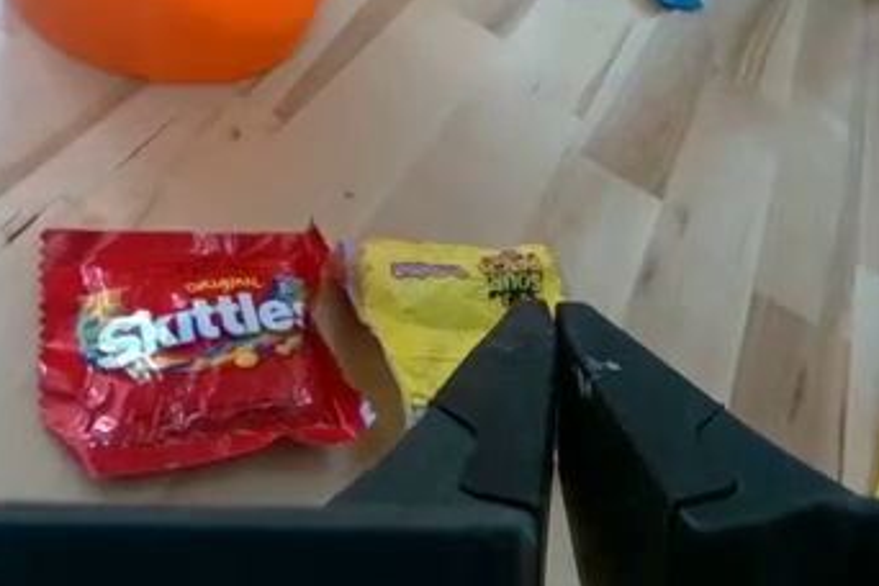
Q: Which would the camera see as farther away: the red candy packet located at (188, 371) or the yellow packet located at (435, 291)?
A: the yellow packet
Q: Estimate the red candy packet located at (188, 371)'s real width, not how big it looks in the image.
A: about 7.1 cm
